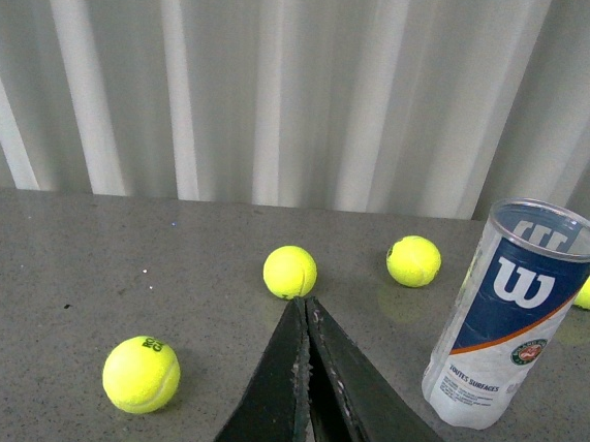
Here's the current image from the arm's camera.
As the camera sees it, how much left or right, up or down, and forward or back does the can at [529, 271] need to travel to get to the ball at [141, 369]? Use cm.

Left 28.0 cm, then down 9.1 cm, then forward 7.4 cm.

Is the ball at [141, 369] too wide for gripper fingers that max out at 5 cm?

Yes.

